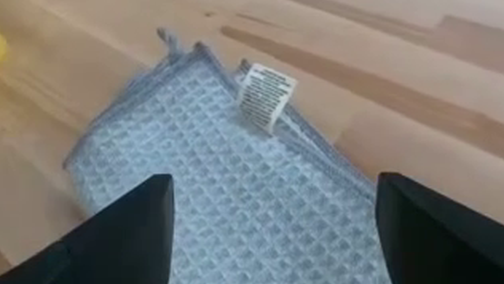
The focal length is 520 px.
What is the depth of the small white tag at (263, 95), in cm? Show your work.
Physical span ≈ 3.0 cm
Endpoints: (251, 120), (275, 71)
Span in pixels = √((275 − 251)² + (120 − 71)²) = 55 px
Depth = focal length × physical span ÷ span in pixels = 520 × 3.0 ÷ 55 = 28.4 cm
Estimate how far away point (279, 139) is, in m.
0.271
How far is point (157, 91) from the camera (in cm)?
31.9
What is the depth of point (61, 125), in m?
0.326
